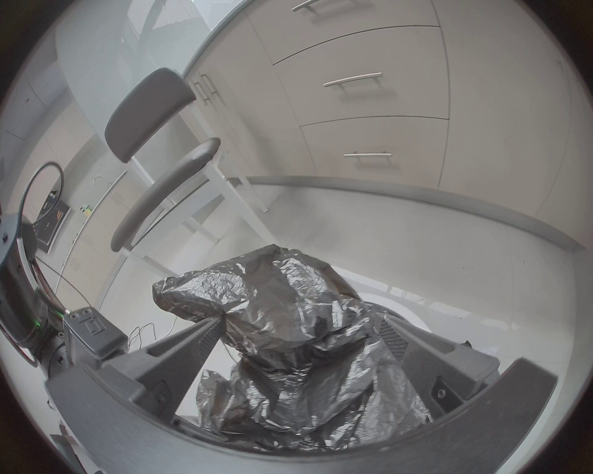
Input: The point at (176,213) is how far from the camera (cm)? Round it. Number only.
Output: 30
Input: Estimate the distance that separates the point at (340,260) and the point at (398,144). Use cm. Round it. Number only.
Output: 39
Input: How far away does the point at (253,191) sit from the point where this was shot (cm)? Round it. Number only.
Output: 75
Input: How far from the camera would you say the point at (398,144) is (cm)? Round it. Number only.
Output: 36
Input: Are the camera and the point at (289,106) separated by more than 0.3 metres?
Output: Yes.
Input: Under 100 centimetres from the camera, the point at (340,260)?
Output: Yes.
